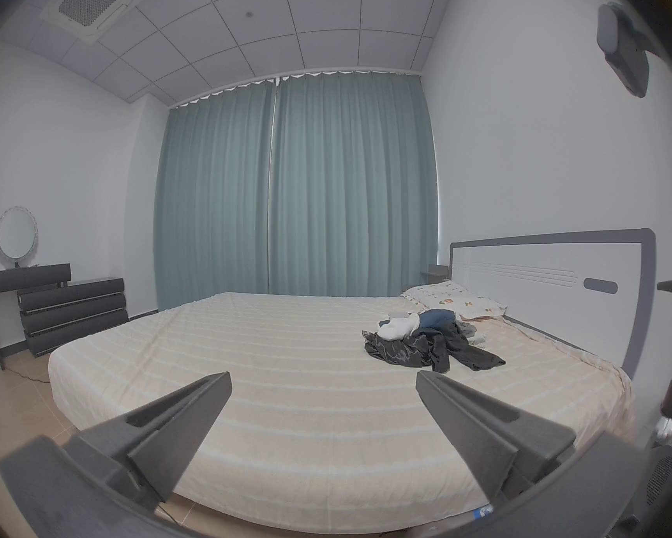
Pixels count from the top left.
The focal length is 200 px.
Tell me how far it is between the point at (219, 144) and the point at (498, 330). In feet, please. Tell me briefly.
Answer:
Close to 9.7 ft.
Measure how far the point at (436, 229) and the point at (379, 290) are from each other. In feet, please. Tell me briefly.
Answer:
Around 2.8 ft, point to point.
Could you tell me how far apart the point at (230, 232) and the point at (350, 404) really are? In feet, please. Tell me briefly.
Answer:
Looks like 6.8 ft.
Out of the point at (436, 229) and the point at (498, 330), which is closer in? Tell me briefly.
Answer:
Should be the point at (498, 330).
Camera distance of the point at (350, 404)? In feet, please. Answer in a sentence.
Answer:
I'd say 1.4 ft.
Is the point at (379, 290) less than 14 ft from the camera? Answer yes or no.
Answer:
Yes
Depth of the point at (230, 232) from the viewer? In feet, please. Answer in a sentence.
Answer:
The camera is 6.5 ft from the point at (230, 232).
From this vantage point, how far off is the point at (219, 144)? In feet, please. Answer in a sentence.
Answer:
I'd say 6.2 ft.
